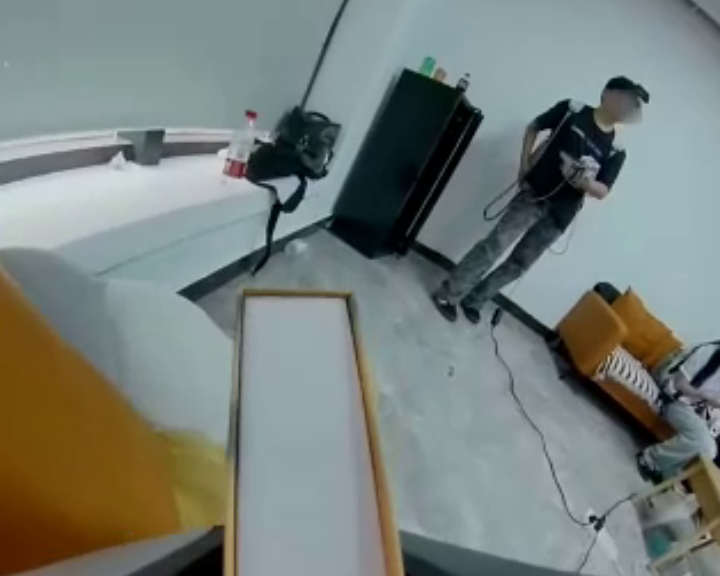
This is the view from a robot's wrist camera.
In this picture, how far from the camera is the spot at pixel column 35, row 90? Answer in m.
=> 0.43 m
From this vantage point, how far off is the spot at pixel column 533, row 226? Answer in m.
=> 1.93 m
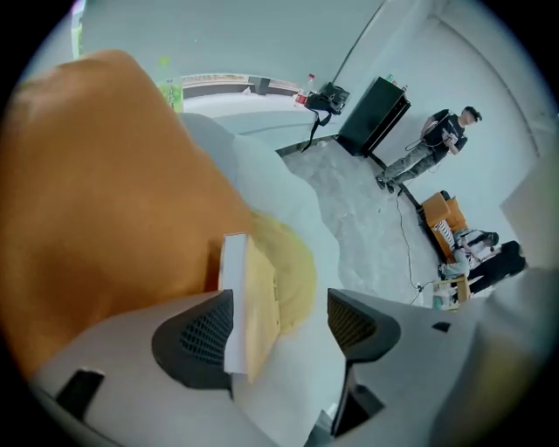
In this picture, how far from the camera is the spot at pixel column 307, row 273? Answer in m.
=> 0.38 m
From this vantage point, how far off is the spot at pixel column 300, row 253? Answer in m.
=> 0.40 m
